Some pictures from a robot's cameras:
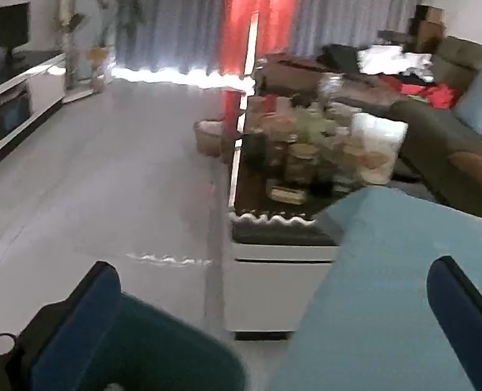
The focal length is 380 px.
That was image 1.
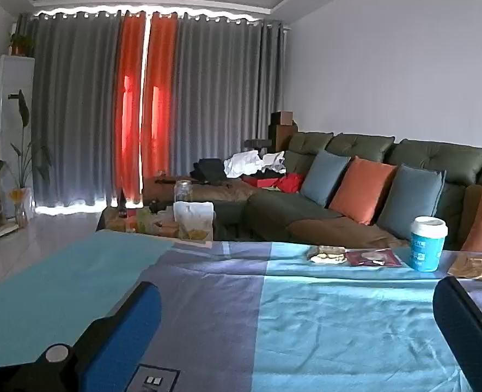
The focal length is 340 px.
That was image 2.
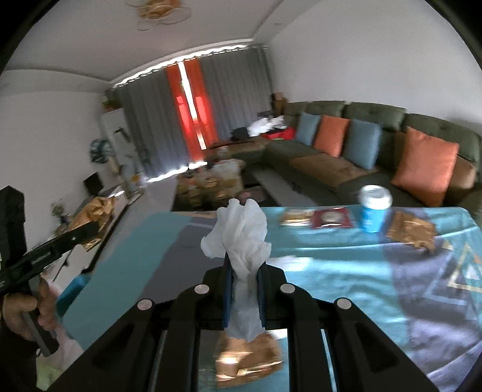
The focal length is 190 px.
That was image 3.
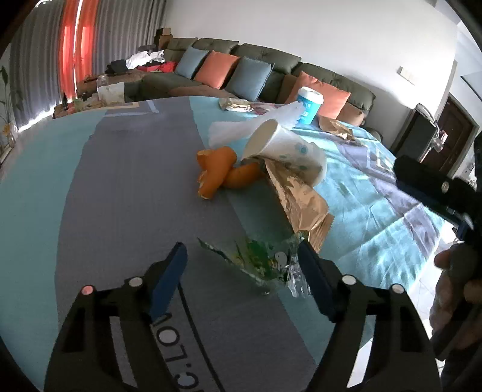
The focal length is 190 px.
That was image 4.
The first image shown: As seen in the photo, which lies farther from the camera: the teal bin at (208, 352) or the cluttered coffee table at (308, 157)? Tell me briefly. Looks like the cluttered coffee table.
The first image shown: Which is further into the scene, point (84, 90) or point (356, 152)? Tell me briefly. Point (84, 90) is farther.
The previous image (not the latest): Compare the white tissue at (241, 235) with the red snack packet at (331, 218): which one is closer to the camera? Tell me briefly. The closer one is the white tissue.
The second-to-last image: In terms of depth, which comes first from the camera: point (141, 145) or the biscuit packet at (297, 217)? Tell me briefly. The biscuit packet at (297, 217) is closer to the camera.
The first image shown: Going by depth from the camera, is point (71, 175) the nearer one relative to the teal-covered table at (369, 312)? No.
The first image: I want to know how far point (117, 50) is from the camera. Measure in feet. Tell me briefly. Estimated at 11.3 ft.
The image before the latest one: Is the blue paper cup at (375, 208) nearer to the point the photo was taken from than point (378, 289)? No.
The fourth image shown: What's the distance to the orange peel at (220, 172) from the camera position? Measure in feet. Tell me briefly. Somewhere near 0.5 ft.
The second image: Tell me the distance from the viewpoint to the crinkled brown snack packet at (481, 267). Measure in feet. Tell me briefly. The camera is 1.3 ft from the crinkled brown snack packet at (481, 267).
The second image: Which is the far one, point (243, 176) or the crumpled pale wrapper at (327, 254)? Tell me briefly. point (243, 176)
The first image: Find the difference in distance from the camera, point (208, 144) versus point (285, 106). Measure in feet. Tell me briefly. 2.0 ft more distance.
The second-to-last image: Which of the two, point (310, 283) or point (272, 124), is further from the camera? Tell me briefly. Point (272, 124).
